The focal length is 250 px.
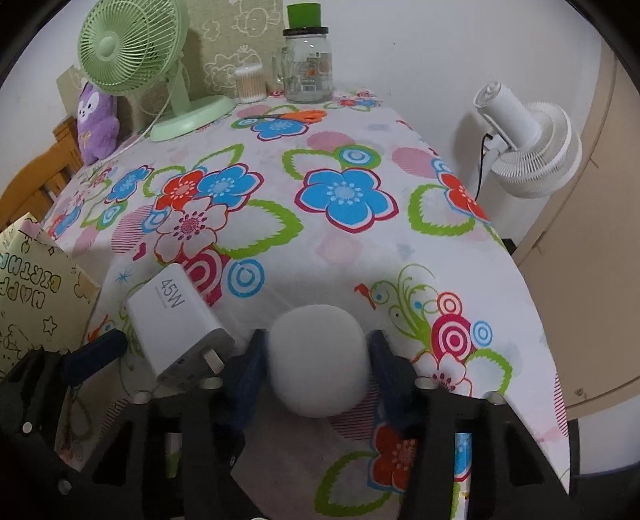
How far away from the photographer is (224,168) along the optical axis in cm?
22.6

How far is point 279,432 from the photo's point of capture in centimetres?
10.0

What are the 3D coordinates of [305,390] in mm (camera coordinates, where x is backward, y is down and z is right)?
(-95, 49, -5)

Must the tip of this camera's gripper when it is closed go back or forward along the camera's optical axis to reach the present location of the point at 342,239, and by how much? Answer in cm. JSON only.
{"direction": "forward", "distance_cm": 3.5}

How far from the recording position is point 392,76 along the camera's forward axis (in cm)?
39.9

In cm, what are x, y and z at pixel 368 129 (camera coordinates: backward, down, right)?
(-26.7, -18.2, 6.4)

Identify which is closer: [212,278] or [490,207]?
[212,278]

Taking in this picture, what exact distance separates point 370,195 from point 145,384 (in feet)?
0.691

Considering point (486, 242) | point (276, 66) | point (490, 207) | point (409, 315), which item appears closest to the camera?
point (409, 315)

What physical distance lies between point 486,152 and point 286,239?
21.25 inches

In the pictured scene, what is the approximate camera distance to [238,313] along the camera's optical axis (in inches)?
5.35

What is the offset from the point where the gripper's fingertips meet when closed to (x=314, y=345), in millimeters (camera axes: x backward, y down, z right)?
(24, -5, -3)

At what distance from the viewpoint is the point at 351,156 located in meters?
0.226

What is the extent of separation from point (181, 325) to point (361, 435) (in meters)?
0.101

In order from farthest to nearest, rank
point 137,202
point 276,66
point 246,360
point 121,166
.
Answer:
1. point 276,66
2. point 121,166
3. point 137,202
4. point 246,360

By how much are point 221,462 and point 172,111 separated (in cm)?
52.8

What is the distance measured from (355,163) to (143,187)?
0.809 ft

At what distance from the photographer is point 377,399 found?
107mm

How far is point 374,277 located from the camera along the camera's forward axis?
0.480 feet

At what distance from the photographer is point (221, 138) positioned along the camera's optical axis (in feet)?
0.902

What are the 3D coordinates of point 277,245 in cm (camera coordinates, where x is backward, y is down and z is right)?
(-16.3, -1.9, -2.7)

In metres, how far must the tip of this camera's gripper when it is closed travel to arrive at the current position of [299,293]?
0.031

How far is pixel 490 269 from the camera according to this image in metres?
0.146

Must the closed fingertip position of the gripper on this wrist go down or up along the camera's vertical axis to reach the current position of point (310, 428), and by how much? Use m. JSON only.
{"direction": "down", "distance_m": 0.037}

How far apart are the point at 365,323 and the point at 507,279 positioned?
0.115 meters

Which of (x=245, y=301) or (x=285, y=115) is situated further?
(x=285, y=115)

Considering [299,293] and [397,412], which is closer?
[397,412]
